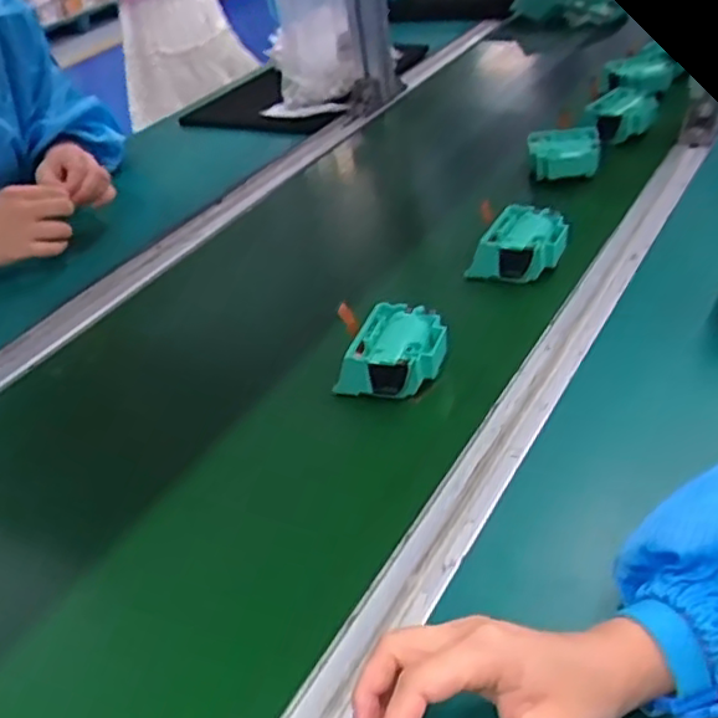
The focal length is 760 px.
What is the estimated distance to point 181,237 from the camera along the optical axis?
838mm

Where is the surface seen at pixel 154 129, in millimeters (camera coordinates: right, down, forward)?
(-308, -345, 1151)

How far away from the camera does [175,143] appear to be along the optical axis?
1165 mm

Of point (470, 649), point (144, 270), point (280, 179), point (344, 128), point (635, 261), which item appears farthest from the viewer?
point (344, 128)

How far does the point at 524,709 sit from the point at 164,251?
63.0cm

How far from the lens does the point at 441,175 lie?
0.882 m

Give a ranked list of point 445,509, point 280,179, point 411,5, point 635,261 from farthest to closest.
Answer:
1. point 411,5
2. point 280,179
3. point 635,261
4. point 445,509

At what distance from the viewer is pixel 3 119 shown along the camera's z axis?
35.59 inches

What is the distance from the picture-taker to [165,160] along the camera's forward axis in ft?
3.977

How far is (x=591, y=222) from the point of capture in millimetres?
718

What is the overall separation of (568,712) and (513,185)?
65.3 centimetres

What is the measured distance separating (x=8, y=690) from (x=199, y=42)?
2177 millimetres

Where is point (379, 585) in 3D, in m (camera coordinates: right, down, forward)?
(0.012, 0.133, 0.448)

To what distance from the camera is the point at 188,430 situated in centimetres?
70.0

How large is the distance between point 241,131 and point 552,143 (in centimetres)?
46.0

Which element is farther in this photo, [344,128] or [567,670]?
[344,128]

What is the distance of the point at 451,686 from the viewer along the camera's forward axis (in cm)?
31.7

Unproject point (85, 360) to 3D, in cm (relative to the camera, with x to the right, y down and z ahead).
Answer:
(-23.7, 0.2, 66.2)

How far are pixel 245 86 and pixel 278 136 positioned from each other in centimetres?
20.7

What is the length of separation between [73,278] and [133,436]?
0.216 metres

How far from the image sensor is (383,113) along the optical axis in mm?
1058

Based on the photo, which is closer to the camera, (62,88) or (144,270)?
(144,270)

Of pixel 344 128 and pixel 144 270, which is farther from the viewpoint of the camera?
pixel 344 128
